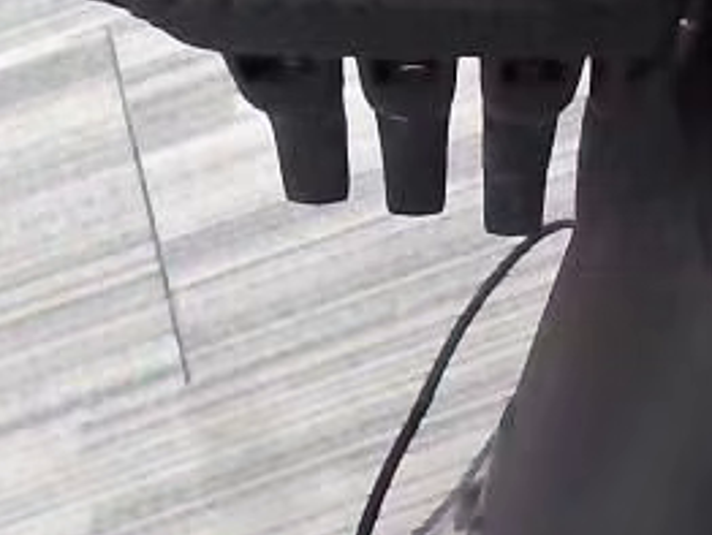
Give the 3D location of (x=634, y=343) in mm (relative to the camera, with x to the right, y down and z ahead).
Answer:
(30, 8, 83)

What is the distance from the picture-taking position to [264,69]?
0.342 ft

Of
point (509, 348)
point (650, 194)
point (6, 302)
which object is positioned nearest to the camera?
point (650, 194)

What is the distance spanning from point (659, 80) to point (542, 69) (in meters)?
0.024

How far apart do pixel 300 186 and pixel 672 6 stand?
90 millimetres

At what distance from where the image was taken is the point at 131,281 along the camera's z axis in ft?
2.372

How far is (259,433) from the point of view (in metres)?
0.654

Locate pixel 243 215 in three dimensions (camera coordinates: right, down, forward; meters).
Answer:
(-0.089, -0.043, 0.706)

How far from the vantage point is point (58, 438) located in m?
0.708

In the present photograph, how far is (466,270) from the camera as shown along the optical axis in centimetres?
62.7

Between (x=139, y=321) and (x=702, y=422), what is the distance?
2.191ft

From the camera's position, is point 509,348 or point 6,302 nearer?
point 509,348

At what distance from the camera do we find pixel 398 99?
11.1cm

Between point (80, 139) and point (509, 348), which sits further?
point (80, 139)

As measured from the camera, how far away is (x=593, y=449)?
9.2cm

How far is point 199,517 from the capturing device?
651 mm

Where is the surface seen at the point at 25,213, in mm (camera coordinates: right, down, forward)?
(-278, -48, 770)

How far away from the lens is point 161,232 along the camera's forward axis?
0.726 meters

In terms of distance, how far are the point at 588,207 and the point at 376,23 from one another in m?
0.035

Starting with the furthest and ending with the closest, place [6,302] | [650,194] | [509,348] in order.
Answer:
[6,302] → [509,348] → [650,194]

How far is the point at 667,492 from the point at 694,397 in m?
0.013

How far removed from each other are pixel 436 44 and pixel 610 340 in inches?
1.48
